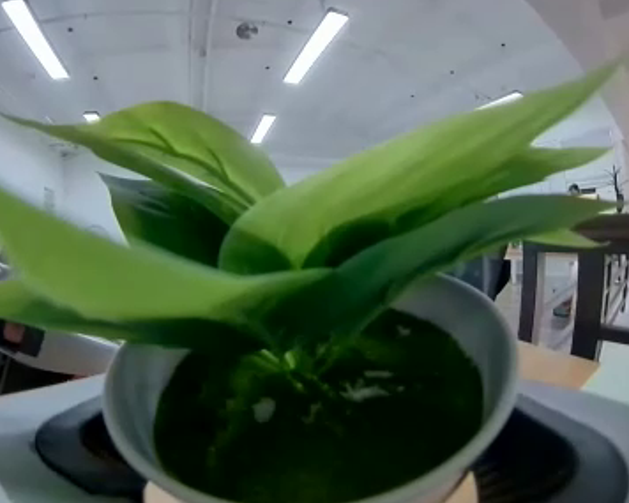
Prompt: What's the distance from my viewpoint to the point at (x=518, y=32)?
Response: 253.6 centimetres

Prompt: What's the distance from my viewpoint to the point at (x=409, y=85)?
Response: 428.7 centimetres

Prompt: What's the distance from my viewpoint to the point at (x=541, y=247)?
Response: 50.4 centimetres

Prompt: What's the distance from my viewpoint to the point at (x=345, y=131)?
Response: 604.8 centimetres

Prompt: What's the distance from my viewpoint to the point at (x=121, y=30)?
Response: 210.6 centimetres

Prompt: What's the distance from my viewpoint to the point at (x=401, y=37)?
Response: 303.8 centimetres

